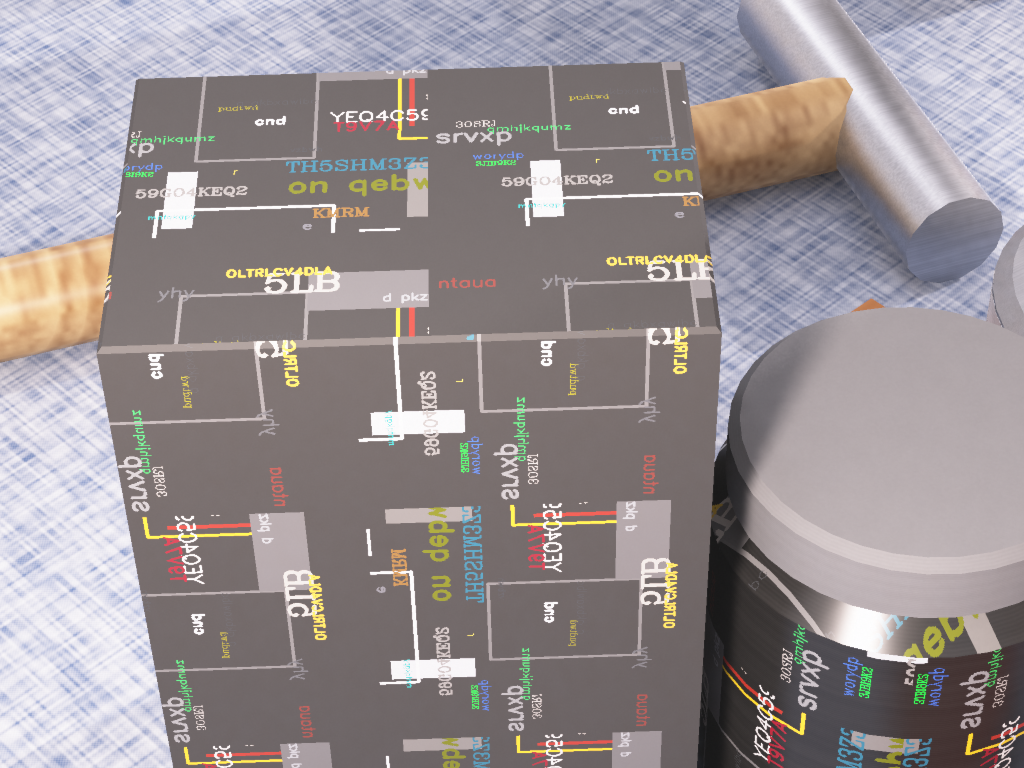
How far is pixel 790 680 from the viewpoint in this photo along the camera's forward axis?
424 millimetres

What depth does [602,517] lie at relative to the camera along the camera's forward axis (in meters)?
0.387

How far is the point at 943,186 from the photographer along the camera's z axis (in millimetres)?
594

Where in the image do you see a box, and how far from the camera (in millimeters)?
(418, 414), 370 millimeters

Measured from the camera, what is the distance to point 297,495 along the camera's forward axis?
0.381 metres

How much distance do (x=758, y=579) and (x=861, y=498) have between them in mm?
25

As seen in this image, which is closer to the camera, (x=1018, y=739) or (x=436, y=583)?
(x=436, y=583)

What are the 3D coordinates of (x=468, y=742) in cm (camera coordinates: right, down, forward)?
(-0.8, 6.4, 42.6)

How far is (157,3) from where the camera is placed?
0.705 m

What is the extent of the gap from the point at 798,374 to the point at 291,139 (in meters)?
0.102

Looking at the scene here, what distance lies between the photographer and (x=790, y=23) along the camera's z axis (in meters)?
0.650

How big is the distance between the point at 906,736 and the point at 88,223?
0.972ft

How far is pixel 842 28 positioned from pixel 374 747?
294 mm

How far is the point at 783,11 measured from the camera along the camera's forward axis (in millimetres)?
654

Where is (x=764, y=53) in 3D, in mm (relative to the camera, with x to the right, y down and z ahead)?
(70, -91, 658)

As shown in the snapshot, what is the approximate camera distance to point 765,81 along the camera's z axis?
2.203 ft

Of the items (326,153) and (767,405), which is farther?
(767,405)

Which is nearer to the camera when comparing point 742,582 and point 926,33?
point 742,582
